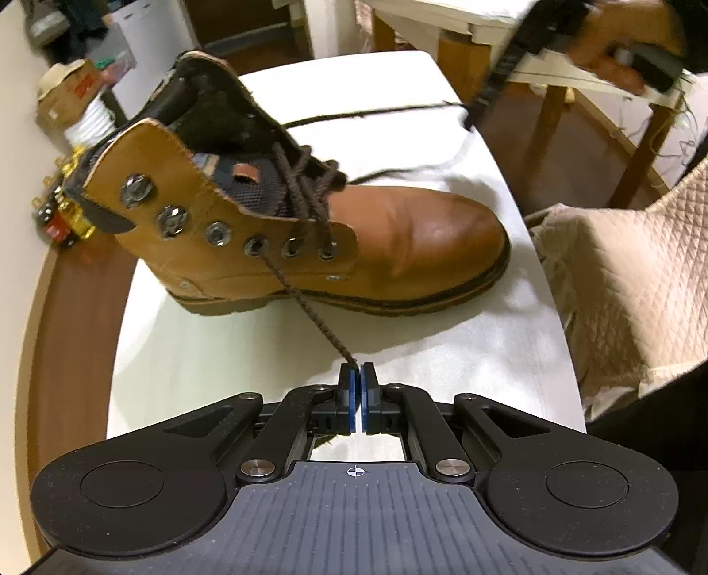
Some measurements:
(1) How far is the quilted beige cushion at [628, 283] from me, looking through this camera in inches? Number only.
Solution: 18.7
(2) Estimate the camera's range to the white bucket at [95, 124]. [inches] Number only.
Solution: 49.7
(3) which is deeper the tan leather boot at [398, 230] or the white table at [212, 354]
Solution: white table
(4) What depth would a depth sensor at the camera report for the surface at [371, 289] in inches? Number only.
Solution: 8.5
(5) In three-dimensional space, how far apart are the quilted beige cushion at [628, 283] and the surface at [95, 346] in inches? Number only.
Solution: 64.4
